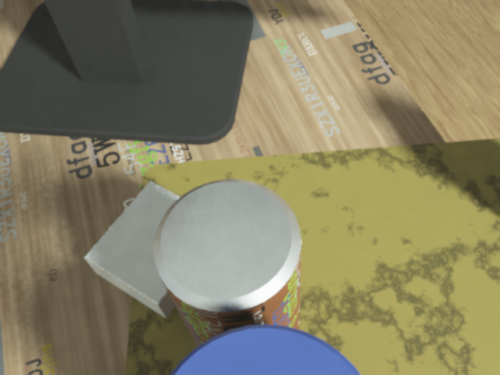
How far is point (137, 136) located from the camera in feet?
1.347

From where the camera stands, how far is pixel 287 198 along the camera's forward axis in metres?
0.378

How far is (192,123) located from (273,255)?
8.46 inches

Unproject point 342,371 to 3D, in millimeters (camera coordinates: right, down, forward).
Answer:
(31, 62, 172)

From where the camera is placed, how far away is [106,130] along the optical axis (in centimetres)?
41.4

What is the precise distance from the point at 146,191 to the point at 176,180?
0.039m

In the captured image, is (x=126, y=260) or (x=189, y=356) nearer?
(x=189, y=356)

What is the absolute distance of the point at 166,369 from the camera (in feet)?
1.039

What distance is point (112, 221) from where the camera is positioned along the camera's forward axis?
0.378m

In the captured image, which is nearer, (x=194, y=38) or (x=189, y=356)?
(x=189, y=356)

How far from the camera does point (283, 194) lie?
0.380m

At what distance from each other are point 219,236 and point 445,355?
0.572 feet

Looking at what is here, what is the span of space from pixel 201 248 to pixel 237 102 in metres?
0.227

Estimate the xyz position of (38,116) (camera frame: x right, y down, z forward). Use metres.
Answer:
(-0.176, -0.059, 0.427)

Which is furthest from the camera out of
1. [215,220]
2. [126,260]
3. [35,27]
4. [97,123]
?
[35,27]

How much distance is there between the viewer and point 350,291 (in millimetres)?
335

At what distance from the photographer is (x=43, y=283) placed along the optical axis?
0.355 metres
